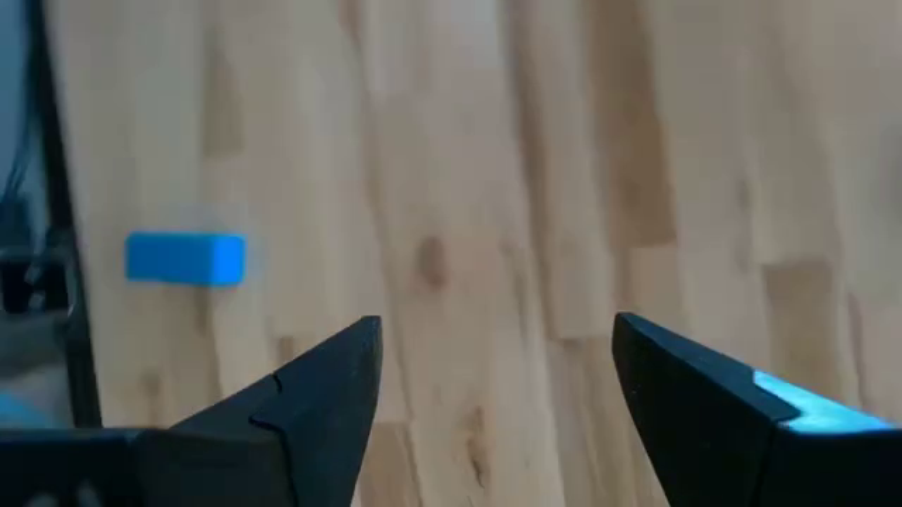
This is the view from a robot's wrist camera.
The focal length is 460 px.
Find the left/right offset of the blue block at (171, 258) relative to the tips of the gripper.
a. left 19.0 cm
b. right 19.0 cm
a

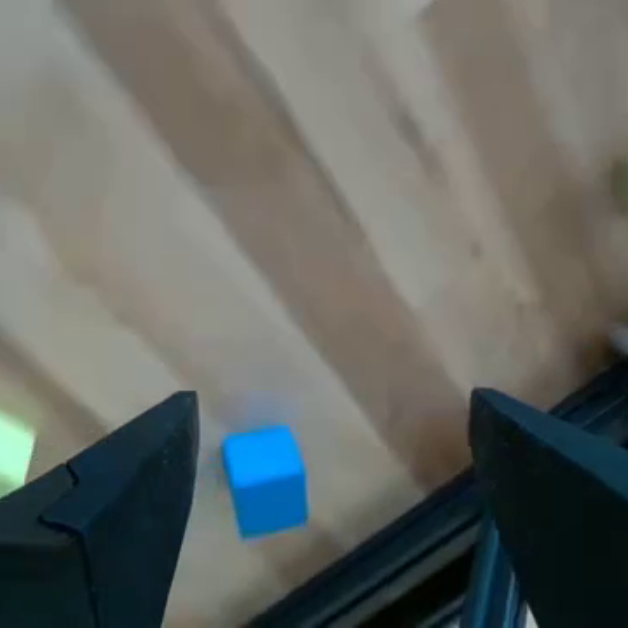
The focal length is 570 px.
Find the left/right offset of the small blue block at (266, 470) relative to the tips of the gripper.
left 1.8 cm

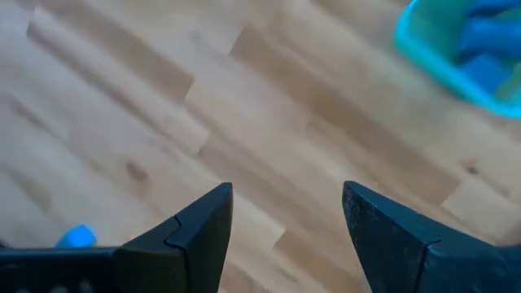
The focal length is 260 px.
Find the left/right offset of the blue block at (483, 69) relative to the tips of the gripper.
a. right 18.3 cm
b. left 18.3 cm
a

